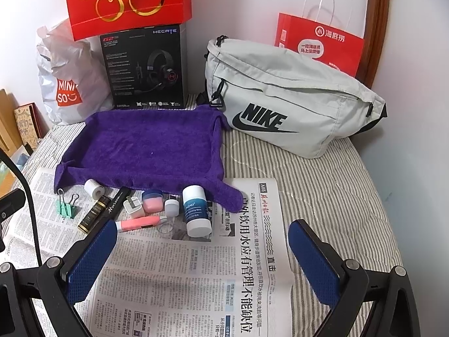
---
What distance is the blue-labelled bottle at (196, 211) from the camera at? 282mm
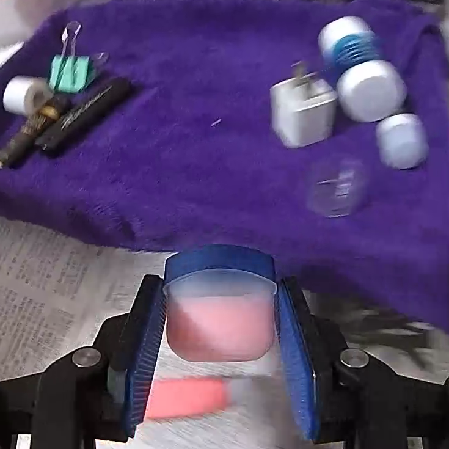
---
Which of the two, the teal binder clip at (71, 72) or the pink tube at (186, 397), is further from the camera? the teal binder clip
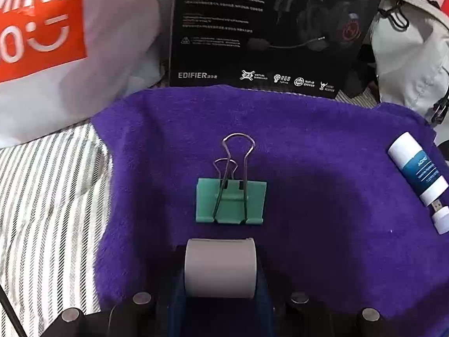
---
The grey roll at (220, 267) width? 31mm
